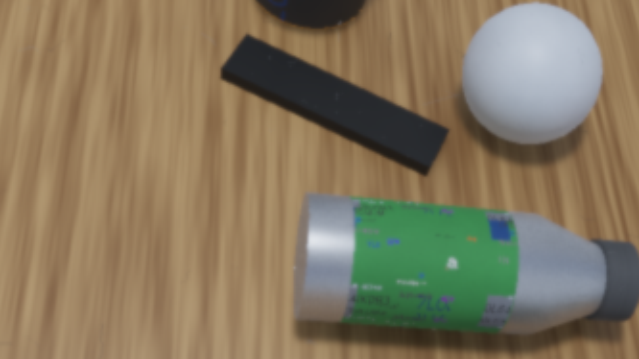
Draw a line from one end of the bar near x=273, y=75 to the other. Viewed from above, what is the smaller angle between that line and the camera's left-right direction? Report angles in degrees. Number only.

25

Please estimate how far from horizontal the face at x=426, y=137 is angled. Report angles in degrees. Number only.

0

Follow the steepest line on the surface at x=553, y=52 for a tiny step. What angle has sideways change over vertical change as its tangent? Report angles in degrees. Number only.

66

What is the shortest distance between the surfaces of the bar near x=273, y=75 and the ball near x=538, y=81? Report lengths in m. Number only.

0.01

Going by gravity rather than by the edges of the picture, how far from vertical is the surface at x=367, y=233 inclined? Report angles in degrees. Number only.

85

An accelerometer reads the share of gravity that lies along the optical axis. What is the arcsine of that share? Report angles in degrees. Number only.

55

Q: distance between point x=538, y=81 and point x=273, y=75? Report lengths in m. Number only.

0.11

